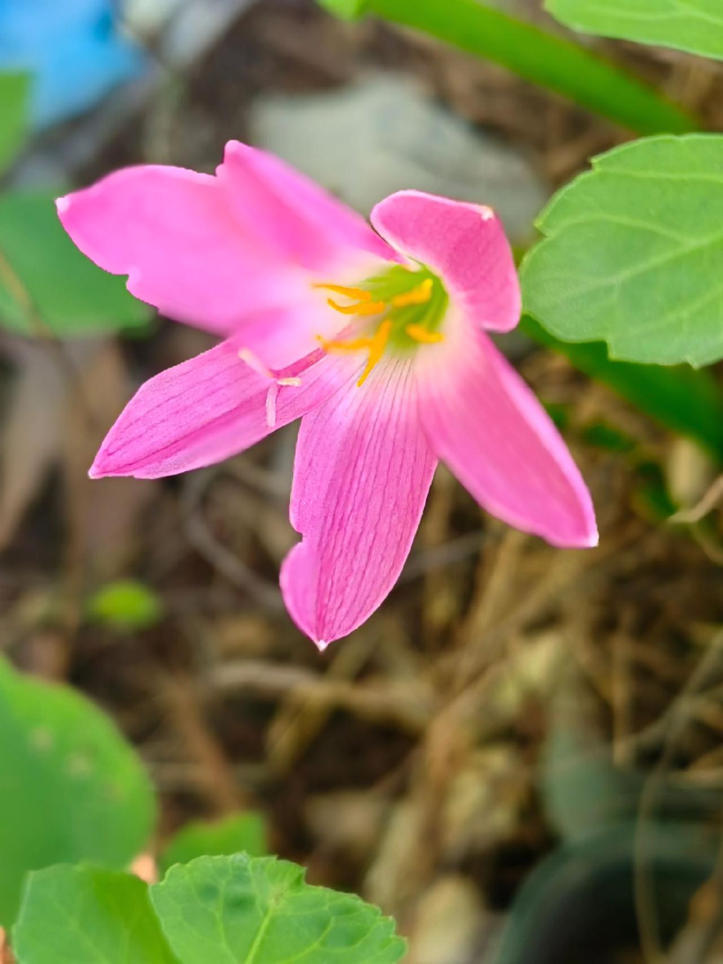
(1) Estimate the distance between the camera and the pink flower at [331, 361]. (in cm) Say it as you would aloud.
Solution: sixteen centimetres
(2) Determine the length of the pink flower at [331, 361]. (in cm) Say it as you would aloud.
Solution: six centimetres
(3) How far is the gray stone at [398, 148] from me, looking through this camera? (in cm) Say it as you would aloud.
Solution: thirty-one centimetres
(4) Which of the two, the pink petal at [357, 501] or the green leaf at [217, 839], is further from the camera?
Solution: the green leaf
